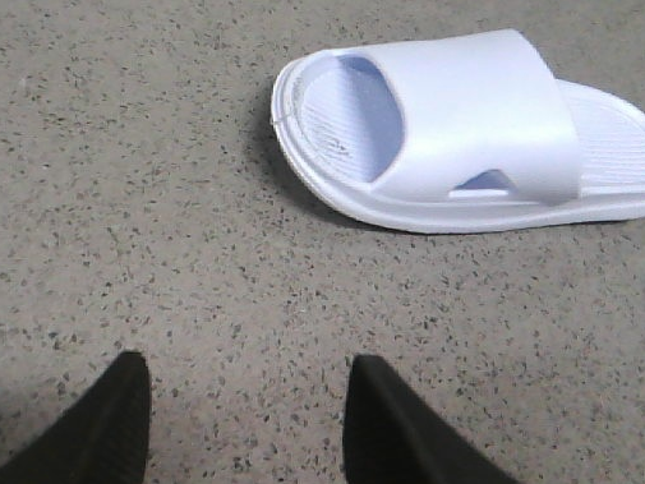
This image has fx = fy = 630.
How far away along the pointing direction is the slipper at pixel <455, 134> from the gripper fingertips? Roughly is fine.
I'd say 6 in.
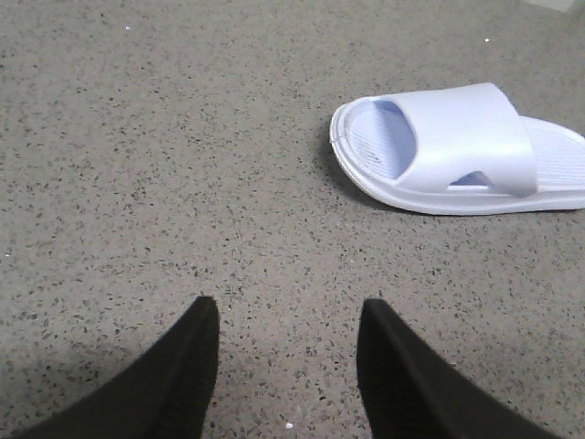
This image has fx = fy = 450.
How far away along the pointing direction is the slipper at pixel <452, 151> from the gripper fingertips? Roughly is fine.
I'd say 7 in.
